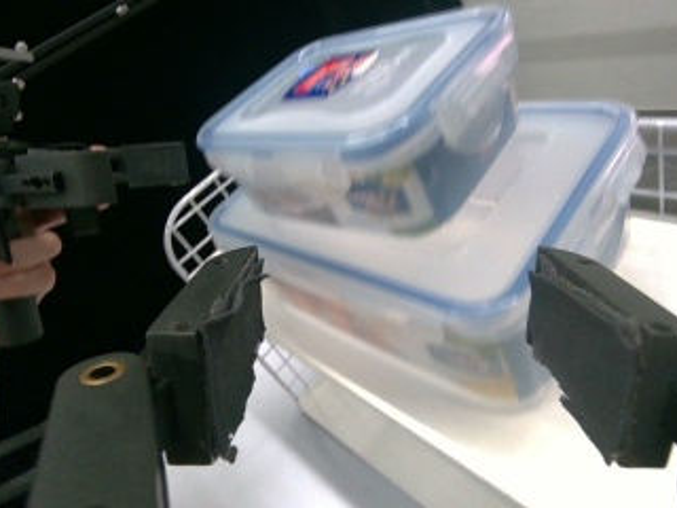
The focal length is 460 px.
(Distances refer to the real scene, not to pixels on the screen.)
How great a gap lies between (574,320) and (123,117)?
44.27 inches

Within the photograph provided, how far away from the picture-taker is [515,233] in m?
0.154

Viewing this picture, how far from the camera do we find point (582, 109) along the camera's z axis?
0.616 feet

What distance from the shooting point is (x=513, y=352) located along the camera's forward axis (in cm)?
15.4

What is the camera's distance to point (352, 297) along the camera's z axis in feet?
0.615

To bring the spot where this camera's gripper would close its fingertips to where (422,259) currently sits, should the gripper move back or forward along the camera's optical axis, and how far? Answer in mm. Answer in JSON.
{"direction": "forward", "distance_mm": 52}

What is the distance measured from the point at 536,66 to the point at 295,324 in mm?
1693

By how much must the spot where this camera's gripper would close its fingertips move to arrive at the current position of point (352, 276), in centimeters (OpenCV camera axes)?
(-0.8, 0.2, 6.3)

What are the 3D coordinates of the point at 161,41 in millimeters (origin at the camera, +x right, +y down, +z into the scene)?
(-390, -472, 1030)

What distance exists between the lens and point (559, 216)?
0.151 metres

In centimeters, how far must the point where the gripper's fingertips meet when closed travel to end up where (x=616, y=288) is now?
4.9

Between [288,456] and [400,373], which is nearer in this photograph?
[400,373]

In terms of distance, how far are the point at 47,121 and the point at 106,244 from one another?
27.7cm

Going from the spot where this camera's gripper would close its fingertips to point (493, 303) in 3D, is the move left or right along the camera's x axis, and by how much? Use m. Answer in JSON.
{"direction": "right", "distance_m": 0.035}

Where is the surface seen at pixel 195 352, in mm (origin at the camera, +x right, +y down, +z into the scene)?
(-21, 15, 69)

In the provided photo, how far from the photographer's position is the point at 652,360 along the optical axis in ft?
0.212

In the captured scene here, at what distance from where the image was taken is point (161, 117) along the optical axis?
107.2 cm

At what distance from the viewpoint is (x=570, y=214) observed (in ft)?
0.494

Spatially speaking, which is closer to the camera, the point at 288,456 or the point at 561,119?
the point at 561,119

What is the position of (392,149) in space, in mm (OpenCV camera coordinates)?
(18, -34, 150)

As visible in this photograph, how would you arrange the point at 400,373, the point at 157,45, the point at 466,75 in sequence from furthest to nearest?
the point at 157,45 > the point at 400,373 > the point at 466,75

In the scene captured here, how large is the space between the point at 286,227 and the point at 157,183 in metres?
0.103

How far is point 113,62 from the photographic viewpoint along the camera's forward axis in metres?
0.991

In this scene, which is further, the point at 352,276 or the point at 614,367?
the point at 352,276

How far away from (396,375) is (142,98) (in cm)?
102.9

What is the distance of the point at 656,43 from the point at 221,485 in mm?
1621

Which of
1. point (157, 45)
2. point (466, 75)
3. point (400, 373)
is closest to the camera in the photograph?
point (466, 75)
